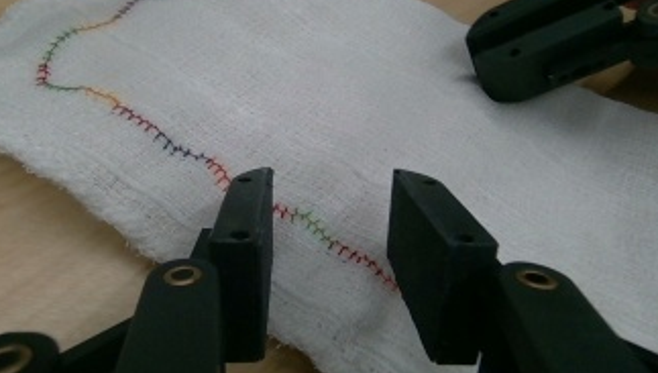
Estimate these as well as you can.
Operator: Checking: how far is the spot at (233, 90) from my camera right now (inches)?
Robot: 5.1 inches.
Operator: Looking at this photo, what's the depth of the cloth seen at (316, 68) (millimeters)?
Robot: 149 millimeters.
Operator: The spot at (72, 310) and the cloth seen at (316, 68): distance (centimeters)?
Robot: 10.2 centimeters.
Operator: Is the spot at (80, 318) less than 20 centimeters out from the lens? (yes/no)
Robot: Yes.
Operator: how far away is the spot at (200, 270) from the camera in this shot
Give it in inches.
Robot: 2.6 inches.
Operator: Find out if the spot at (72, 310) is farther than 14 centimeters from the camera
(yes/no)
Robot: No.
